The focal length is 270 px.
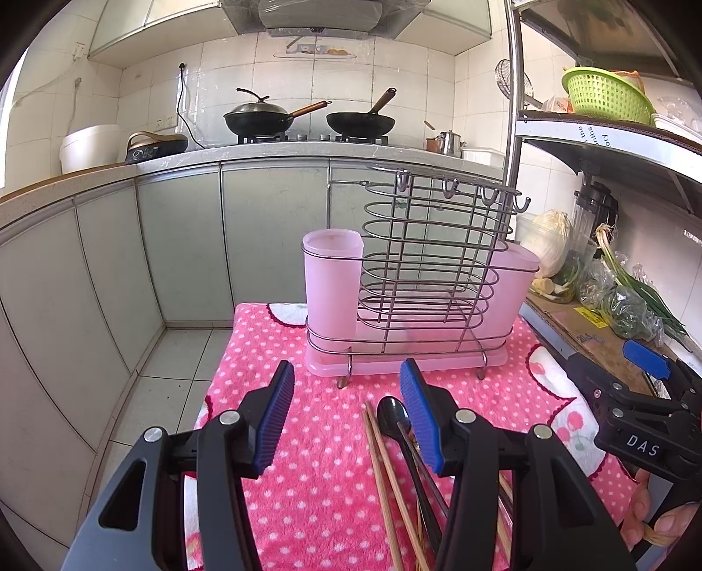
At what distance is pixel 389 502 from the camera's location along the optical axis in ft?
0.61

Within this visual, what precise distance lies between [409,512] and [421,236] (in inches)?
39.49

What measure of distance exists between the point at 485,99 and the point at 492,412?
142.5cm

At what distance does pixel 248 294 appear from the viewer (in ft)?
3.46

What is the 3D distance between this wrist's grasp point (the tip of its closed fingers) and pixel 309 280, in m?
0.15

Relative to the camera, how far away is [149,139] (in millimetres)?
691

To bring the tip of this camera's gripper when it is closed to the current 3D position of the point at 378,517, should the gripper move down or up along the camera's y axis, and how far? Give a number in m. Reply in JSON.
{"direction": "down", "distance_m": 0.152}

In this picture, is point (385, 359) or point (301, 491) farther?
point (385, 359)

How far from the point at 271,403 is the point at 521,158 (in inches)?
48.58

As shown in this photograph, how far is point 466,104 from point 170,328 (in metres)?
1.96

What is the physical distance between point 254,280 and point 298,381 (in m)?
0.80

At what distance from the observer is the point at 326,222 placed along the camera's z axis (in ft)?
3.17

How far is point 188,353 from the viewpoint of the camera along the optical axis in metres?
0.98

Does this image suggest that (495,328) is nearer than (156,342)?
Yes

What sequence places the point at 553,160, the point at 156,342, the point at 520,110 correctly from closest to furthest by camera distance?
the point at 520,110 < the point at 553,160 < the point at 156,342

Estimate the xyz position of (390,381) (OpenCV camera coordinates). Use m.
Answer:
(0.053, 0.103, 0.322)

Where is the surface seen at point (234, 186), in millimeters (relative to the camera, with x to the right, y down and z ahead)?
(-403, -396, 837)

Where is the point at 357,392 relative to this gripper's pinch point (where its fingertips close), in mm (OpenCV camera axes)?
(11, 75, 175)

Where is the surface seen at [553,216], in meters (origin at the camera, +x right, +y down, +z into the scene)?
(0.481, -0.194, 0.476)

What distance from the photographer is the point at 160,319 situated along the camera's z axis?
1.03 m

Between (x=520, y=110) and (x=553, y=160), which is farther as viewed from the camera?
(x=553, y=160)

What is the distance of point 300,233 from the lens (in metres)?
0.97

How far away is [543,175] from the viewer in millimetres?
747

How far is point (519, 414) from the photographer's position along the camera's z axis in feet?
0.86

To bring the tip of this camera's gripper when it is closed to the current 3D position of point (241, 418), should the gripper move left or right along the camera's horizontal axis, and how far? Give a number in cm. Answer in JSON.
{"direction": "left", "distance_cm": 3.4}

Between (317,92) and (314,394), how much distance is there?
4.860 ft

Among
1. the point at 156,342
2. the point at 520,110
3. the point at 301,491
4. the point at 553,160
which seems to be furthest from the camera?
the point at 156,342
